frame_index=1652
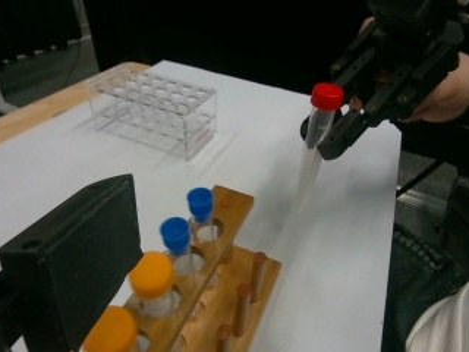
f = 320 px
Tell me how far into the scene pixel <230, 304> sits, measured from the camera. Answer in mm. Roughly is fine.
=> 260
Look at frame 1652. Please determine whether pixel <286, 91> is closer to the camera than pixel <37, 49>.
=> Yes
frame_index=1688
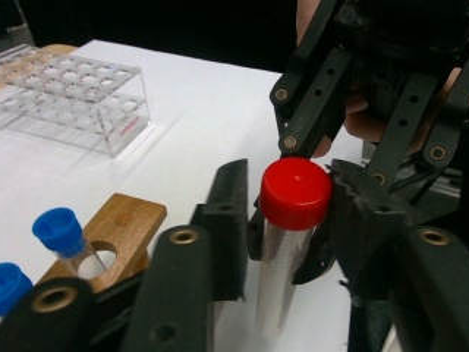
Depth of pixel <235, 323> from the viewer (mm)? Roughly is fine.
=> 227
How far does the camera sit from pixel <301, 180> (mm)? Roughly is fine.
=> 95
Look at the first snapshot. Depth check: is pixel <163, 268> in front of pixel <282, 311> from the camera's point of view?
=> Yes
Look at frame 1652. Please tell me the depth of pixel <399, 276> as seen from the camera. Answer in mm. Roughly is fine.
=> 339
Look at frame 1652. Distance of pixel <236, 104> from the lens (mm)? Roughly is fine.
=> 561
